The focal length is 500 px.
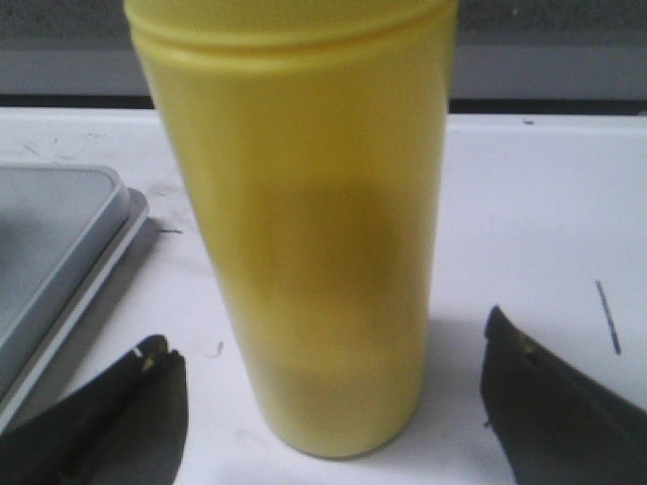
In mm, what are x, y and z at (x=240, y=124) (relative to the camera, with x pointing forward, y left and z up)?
(86, 14, 18)

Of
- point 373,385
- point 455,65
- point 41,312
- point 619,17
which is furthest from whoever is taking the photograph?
point 455,65

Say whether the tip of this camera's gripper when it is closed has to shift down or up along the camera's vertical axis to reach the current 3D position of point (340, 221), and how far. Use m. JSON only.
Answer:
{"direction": "up", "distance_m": 0.034}

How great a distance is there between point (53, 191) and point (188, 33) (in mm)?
192

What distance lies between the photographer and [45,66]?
0.38m

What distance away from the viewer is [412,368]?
157 millimetres

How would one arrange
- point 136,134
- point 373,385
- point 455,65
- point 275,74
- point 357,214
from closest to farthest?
point 275,74 → point 357,214 → point 373,385 → point 455,65 → point 136,134

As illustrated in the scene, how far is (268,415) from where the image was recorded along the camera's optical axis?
0.17 metres

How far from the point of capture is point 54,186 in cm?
24.2

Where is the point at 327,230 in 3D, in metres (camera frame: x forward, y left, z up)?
(0.101, -0.001, 0.000)

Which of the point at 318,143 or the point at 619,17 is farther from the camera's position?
the point at 619,17

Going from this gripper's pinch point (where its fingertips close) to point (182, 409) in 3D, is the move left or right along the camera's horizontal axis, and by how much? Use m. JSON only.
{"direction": "left", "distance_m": 0.035}

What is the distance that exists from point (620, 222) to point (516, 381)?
0.619 feet

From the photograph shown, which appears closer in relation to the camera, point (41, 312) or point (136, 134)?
point (41, 312)

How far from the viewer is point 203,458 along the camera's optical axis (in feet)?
0.56

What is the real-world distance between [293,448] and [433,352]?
0.07 meters

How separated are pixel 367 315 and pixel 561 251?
152 millimetres

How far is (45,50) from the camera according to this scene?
36.2cm

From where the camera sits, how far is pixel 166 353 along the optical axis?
0.10 metres

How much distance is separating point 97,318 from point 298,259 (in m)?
0.15

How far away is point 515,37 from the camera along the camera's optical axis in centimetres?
29.5

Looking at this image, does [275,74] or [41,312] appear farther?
[41,312]

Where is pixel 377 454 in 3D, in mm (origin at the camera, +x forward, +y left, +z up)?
(168, -19, -75)

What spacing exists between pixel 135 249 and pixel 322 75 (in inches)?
8.06

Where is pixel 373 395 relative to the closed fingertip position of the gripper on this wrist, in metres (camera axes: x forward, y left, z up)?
(0.031, -0.013, -0.017)

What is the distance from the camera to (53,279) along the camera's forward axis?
7.67 inches

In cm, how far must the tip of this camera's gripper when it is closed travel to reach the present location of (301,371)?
2.2
